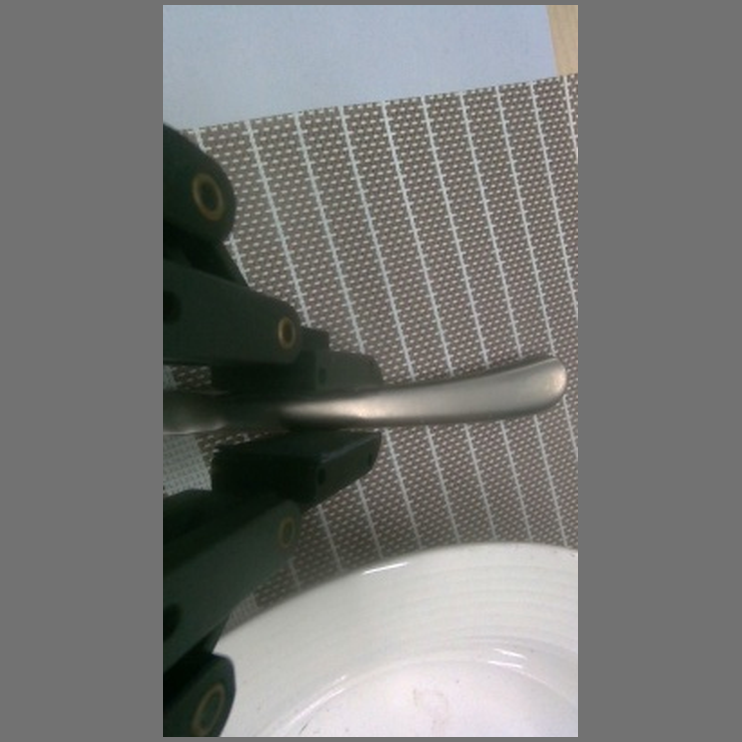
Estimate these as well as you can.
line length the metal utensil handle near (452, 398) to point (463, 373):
0.4 inches
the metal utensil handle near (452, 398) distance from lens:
4.1 inches
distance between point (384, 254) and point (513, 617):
4.0 inches
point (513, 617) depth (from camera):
3.8 inches
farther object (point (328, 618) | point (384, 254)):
point (384, 254)
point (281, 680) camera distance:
3.2 inches
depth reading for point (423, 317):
4.6 inches
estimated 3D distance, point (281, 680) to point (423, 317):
3.7 inches
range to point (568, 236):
5.0 inches
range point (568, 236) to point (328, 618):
5.1 inches
